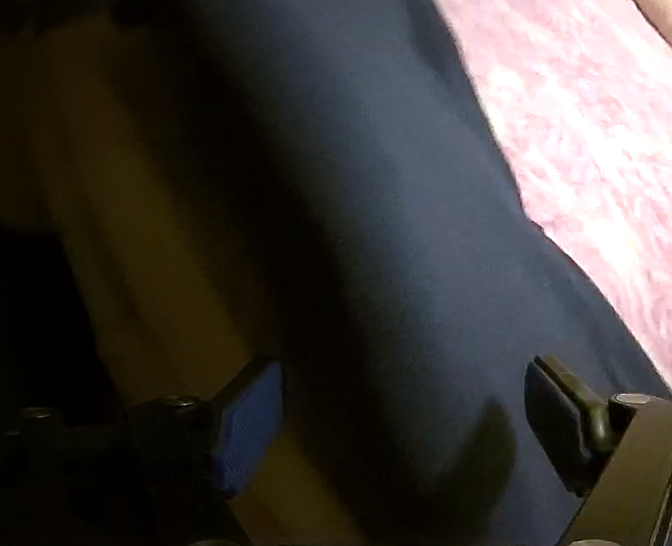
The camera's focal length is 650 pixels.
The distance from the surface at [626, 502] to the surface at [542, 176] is 14.2 inches.
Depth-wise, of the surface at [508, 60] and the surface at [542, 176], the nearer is the surface at [542, 176].
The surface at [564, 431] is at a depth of 3.9 inches.
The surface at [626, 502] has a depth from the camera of 2.6 inches.
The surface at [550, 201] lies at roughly 15.4 inches from the camera.
